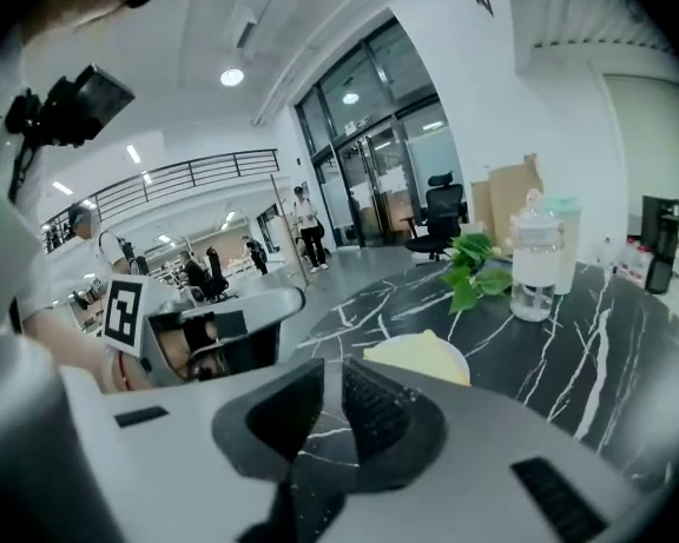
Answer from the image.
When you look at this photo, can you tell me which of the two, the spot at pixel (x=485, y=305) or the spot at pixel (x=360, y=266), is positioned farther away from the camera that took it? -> the spot at pixel (x=360, y=266)
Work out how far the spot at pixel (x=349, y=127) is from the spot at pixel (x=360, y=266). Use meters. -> 3.08m
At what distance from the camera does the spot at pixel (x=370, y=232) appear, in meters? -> 4.17m
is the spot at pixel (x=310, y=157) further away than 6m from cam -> nope
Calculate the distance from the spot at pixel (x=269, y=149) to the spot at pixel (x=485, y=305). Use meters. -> 5.87m
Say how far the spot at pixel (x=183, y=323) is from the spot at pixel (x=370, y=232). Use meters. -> 4.26m
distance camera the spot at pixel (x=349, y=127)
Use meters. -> 3.27m
